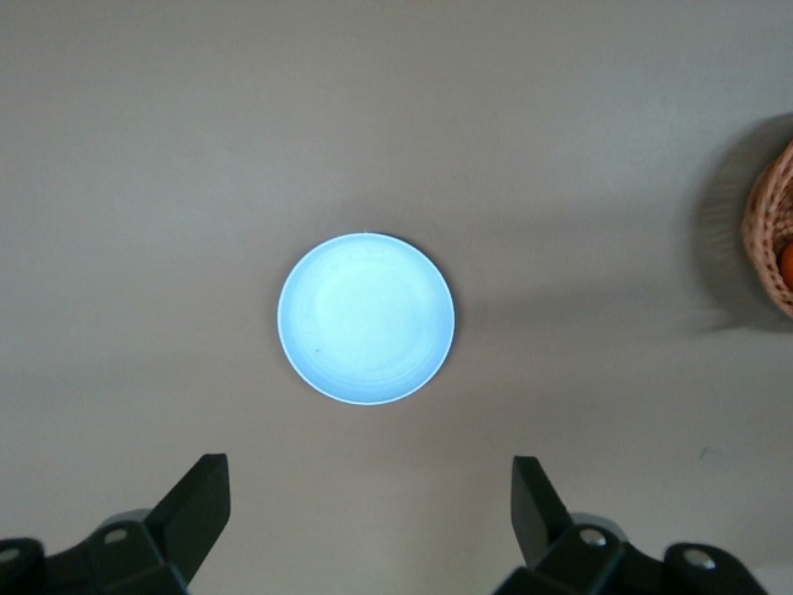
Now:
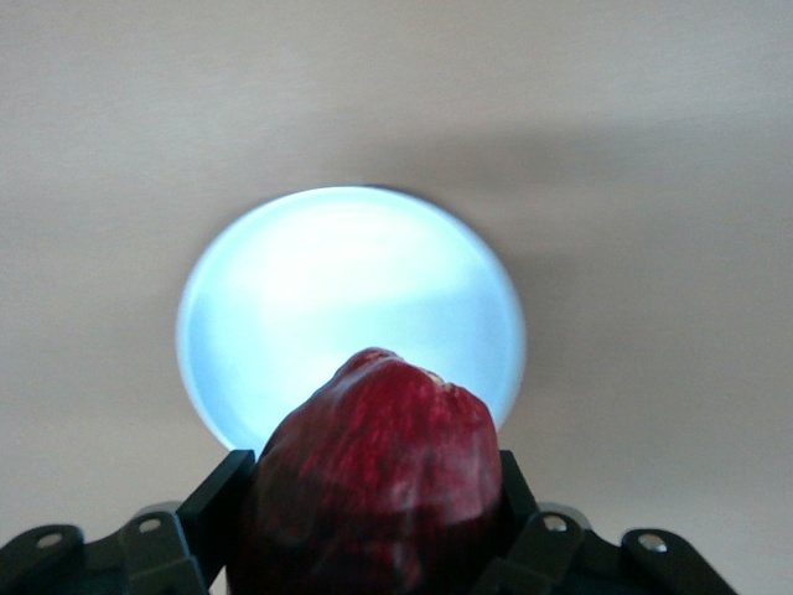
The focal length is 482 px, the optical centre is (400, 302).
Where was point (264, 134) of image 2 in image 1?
[320, 211]
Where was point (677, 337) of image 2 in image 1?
[548, 309]
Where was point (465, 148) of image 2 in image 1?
[420, 213]
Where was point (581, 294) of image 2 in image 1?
[490, 286]
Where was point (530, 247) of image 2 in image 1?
[459, 262]
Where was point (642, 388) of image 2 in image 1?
[532, 340]
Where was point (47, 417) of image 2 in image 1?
[200, 368]
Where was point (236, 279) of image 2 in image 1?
[306, 284]
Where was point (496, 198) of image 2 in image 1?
[439, 237]
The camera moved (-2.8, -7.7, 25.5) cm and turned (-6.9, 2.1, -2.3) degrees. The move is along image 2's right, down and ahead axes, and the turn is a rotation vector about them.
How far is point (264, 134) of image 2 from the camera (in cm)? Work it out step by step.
Same point in image 1: (320, 211)
Lens distortion: small
Without the rotation = (320, 211) rotated by (6.9, -2.1, 2.3) degrees = (304, 145)
Shift in x = 304 - 264 = 40 px
Pixels from centre = 304 - 400 = -96 px
Depth = (focal length * move right - pixels from centre * move ahead) / shift = (482 * (-2.8) - (-96) * 25.5) / 40 = (-1349.6 - (-2448)) / 40 = 1098.4 / 40 = 27.5 cm
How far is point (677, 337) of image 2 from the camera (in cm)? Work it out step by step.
Same point in image 1: (548, 309)
Lens distortion: small
Without the rotation = (548, 309) rotated by (6.9, -2.1, 2.3) degrees = (530, 257)
Shift in x = 530 - 677 = -147 px
Pixels from centre = 530 - 400 = 130 px
Depth = (focal length * move right - pixels from centre * move ahead) / shift = (482 * (-2.8) - 130 * 25.5) / (-147) = (-1349.6 - 3315) / (-147) = -4664.6 / (-147) = 31.7 cm
